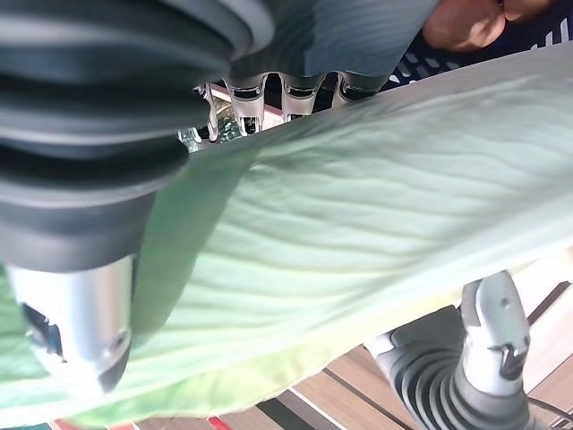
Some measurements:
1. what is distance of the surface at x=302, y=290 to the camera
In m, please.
Maybe 0.098 metres.
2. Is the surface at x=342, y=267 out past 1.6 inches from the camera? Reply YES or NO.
YES
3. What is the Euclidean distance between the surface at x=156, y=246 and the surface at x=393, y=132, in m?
Best guess: 0.092 metres.
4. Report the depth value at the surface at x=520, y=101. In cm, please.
About 10.9 centimetres.
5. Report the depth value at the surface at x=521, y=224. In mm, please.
It's about 99 millimetres away.
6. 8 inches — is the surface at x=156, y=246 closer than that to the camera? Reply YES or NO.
YES
